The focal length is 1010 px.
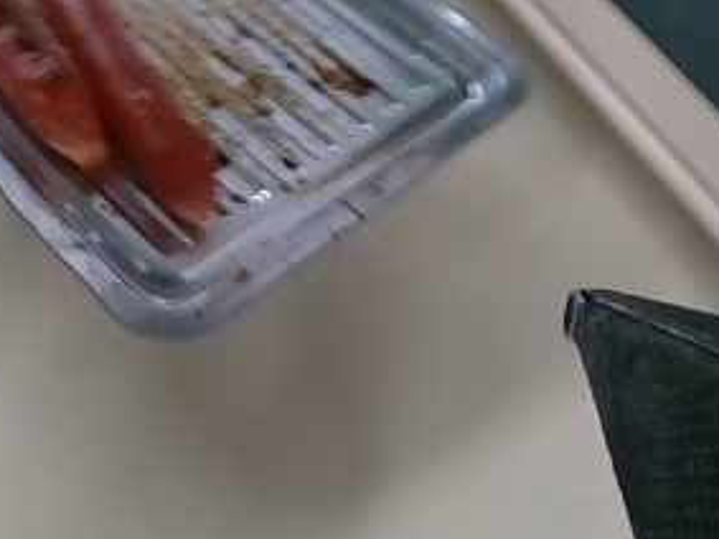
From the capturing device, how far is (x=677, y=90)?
308 mm

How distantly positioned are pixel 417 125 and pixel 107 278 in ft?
0.283

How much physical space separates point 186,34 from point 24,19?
41 mm

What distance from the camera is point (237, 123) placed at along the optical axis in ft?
0.768

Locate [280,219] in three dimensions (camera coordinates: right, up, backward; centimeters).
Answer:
(-1.7, 1.1, -21.6)

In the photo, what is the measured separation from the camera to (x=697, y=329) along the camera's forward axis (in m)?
0.090

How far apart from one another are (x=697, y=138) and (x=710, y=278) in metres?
0.041

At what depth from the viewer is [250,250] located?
20.8 cm

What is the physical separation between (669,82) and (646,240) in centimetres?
4.7

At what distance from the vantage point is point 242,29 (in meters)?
0.255

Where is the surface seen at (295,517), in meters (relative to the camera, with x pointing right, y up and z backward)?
(-0.015, -0.056, -0.228)

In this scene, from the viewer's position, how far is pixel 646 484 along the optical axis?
0.094 meters

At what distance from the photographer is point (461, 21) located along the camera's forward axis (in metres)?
0.260

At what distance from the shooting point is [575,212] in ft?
1.065

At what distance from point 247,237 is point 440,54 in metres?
0.080

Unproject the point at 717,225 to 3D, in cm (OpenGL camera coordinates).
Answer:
(9.9, 1.3, -30.1)

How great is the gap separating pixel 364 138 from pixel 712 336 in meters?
0.157

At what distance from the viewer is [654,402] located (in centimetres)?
9.3
